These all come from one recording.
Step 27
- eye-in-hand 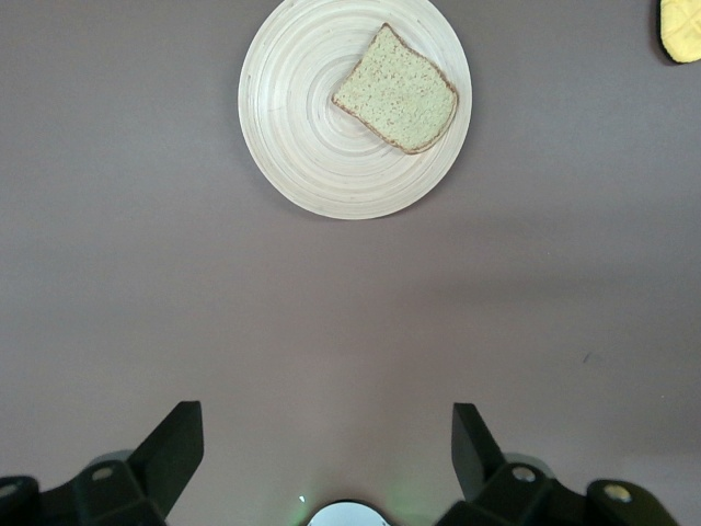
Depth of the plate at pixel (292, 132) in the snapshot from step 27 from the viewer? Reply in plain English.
Its depth is about 57.9 cm.
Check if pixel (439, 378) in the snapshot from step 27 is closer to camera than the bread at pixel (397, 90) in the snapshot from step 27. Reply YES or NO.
NO
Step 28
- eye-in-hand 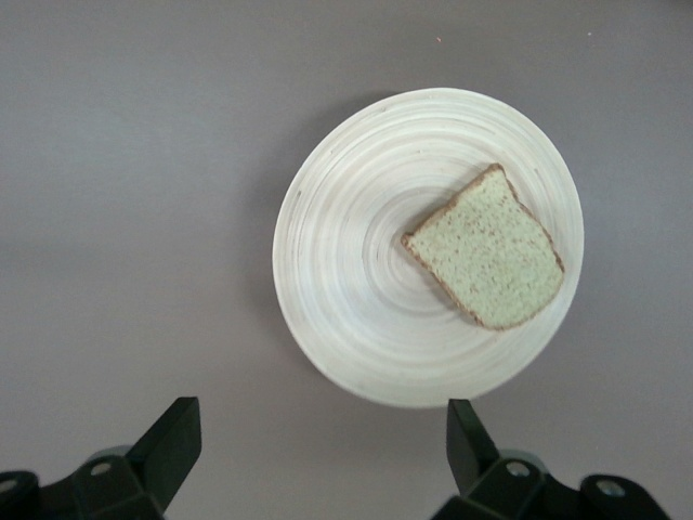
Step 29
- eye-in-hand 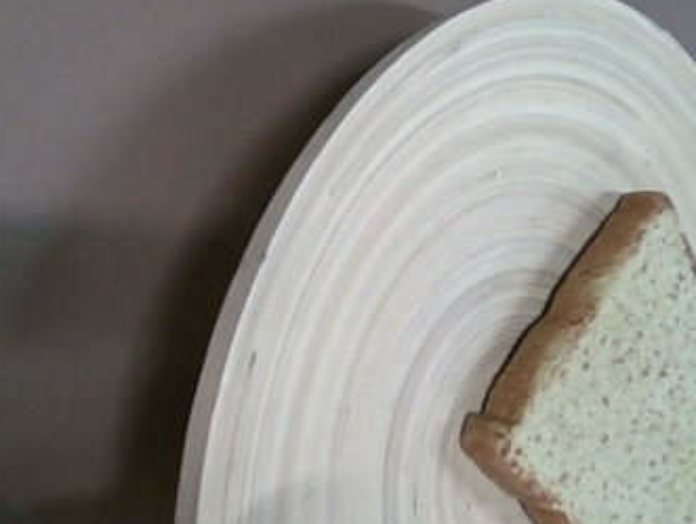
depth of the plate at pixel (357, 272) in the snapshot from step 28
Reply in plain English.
Maybe 41.4 cm.
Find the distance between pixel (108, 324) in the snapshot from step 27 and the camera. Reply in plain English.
It's roughly 65.8 cm from the lens.
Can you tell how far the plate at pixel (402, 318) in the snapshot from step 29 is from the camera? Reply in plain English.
Approximately 24.5 cm.
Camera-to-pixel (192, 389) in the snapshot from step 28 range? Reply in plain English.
41.9 cm or so.
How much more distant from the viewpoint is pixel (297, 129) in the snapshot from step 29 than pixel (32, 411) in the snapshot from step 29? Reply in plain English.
by 5.6 cm
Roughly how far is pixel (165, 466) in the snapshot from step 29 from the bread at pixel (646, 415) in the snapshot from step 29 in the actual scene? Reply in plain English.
18.3 cm or so.
